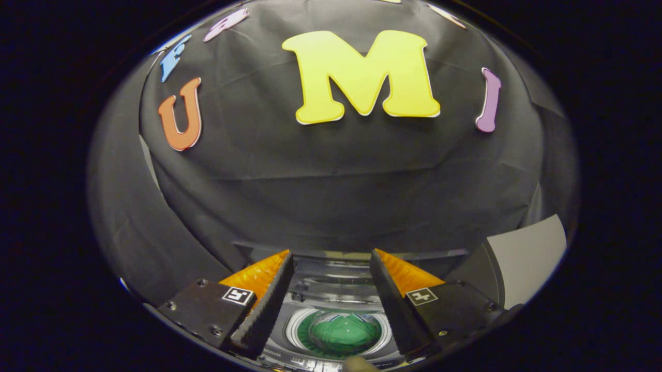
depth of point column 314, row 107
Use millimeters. Point column 314, row 107 sits about 358 millimeters away.
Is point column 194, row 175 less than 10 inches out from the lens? Nope
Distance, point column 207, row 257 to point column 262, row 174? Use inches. Looks like 31.3 inches.
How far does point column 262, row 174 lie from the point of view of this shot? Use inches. Around 19.5 inches.
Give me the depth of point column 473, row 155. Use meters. Somewhere near 0.418 meters.
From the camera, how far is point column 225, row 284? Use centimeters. That's 7.5 centimeters.
